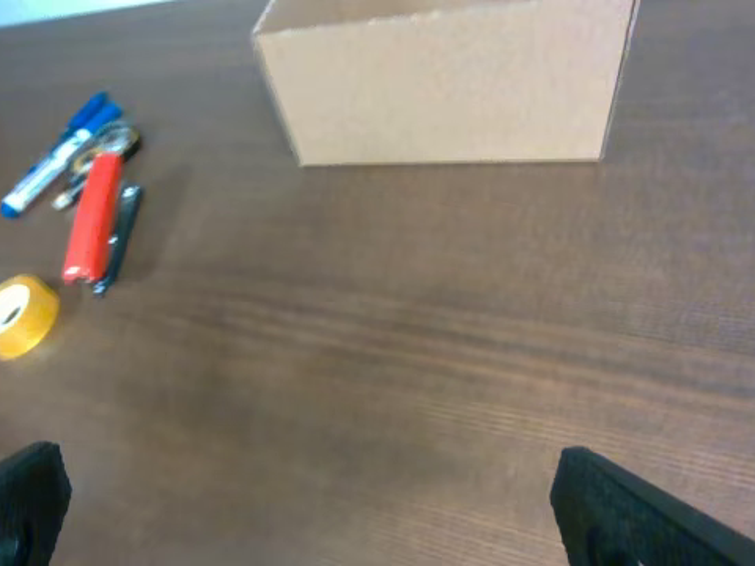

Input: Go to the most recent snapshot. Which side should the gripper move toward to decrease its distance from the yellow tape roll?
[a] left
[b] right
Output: [a]
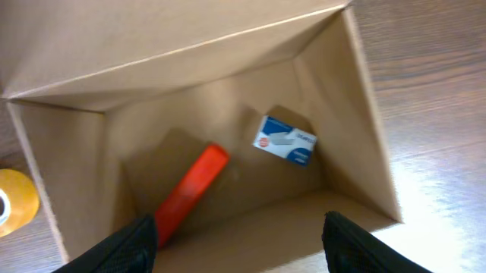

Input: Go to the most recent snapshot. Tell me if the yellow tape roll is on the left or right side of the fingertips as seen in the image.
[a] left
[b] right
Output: [a]
